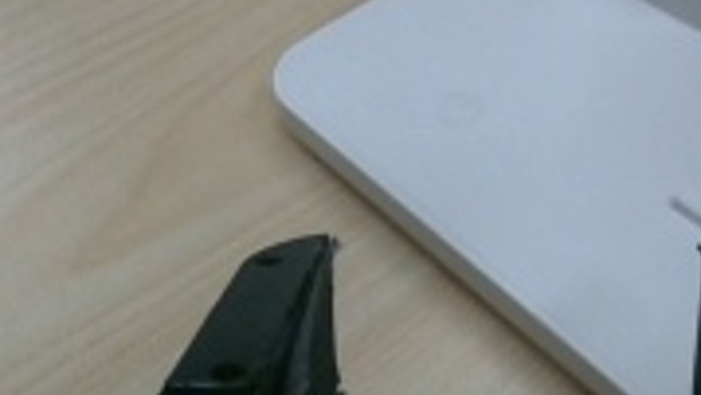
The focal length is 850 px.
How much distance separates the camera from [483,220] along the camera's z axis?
0.538 ft

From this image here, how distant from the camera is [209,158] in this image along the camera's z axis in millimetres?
202

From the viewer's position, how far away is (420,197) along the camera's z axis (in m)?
0.17

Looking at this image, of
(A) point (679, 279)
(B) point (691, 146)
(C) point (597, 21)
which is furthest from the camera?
(C) point (597, 21)

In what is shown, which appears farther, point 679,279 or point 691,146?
point 691,146

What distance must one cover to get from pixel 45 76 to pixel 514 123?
122 mm

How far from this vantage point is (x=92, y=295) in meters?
0.18

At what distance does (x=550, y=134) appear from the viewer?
0.18 meters

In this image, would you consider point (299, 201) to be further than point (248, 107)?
No

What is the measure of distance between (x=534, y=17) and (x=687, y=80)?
4.0cm

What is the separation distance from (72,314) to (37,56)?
8.6cm

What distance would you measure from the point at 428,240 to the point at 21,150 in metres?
0.10

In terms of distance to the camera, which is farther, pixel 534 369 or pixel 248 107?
pixel 248 107

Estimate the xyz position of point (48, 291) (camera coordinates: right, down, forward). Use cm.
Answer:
(-6.1, 1.9, 18.0)

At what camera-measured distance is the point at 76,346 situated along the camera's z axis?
0.17 metres

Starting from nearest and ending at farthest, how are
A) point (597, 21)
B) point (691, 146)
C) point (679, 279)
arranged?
1. point (679, 279)
2. point (691, 146)
3. point (597, 21)

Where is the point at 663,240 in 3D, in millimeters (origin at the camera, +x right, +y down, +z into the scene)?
(60, 8, 156)

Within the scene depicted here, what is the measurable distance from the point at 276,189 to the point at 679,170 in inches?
3.44

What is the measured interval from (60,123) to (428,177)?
0.10m

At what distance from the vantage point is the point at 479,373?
15.8 centimetres

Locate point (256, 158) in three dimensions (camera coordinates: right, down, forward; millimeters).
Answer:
(-21, -9, 201)

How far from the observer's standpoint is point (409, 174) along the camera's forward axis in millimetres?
174

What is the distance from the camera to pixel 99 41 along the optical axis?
0.770 feet
